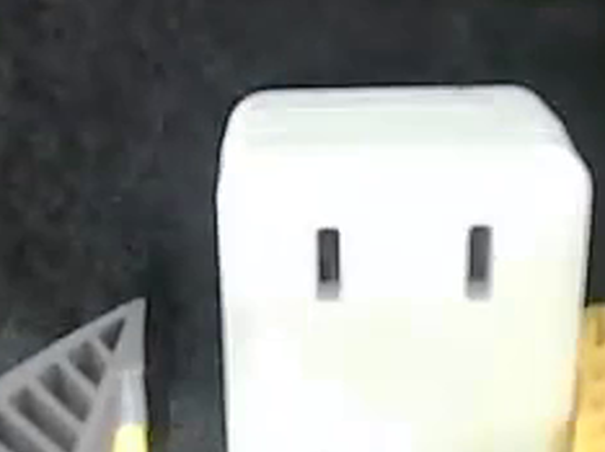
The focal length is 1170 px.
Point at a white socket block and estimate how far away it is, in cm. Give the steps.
Pixel: (404, 226)
Edges: (226, 374), (572, 374)
Size in pixels = 572 - 226 = 346 px
Actual size ≈ 3.0 cm
Depth = focal length × actual size / size in pixels = 1170 × 3.0 / 346 = 10.1 cm
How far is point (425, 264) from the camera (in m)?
0.097
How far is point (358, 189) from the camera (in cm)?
9.5
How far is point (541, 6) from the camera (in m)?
0.109
